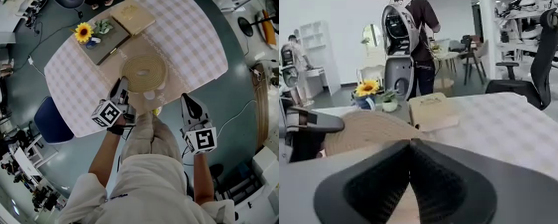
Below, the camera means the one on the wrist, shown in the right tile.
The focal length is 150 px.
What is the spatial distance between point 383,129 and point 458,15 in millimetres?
5977

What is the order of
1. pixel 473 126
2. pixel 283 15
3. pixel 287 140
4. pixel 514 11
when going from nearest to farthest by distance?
pixel 287 140 < pixel 473 126 < pixel 514 11 < pixel 283 15

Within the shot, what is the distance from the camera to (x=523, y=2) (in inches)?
52.68

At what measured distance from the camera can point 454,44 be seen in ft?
12.134

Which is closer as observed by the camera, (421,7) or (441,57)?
(421,7)

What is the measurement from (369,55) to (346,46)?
2.399ft

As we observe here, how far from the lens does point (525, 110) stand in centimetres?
52.5

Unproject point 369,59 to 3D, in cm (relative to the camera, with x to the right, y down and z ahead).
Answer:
(-113.8, -117.9, 321.4)

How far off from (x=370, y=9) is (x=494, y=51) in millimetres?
2911

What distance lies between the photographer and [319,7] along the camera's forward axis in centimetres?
274.0

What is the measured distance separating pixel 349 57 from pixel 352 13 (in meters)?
1.122

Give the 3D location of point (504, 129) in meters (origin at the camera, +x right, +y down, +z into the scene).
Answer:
(0.279, 0.066, 0.472)

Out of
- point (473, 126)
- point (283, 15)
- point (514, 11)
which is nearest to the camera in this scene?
point (473, 126)

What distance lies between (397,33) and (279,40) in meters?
4.629

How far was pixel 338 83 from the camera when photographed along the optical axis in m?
3.737

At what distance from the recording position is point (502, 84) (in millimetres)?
1060

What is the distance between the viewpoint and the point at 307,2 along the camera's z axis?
8.658 feet

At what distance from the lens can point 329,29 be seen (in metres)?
3.049

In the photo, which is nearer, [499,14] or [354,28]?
[499,14]

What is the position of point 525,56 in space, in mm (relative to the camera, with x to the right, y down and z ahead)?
(1967, -883, 2280)

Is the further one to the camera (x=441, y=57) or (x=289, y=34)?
(x=289, y=34)

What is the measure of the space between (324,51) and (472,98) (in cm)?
389.4

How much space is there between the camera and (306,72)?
291.1 cm
